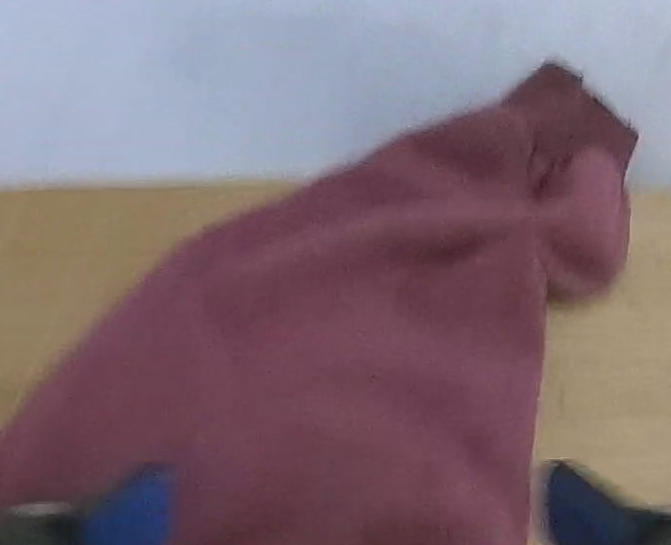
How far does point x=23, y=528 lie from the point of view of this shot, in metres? 0.089
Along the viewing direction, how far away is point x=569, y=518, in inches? 4.5
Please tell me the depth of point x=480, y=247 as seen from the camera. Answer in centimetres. 31.2
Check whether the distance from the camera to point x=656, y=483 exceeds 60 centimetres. no
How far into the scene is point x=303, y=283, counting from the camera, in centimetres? 29.5
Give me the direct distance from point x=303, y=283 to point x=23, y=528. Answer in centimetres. 21.0
